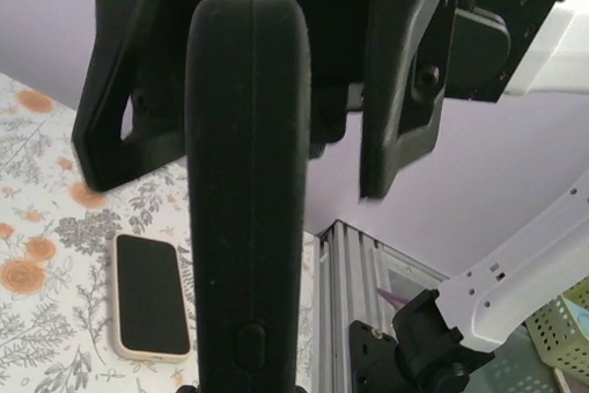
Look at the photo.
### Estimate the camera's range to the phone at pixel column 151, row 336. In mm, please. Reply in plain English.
In camera coordinates, the phone at pixel column 151, row 336 has a depth of 472 millimetres.

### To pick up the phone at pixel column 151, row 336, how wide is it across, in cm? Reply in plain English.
Edge to edge, the phone at pixel column 151, row 336 spans 7.3 centimetres.

